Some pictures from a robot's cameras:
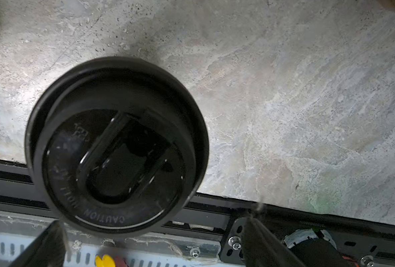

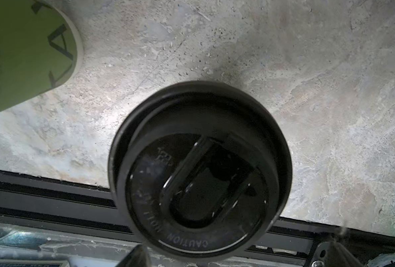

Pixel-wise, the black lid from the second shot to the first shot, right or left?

left

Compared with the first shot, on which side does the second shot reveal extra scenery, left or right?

left

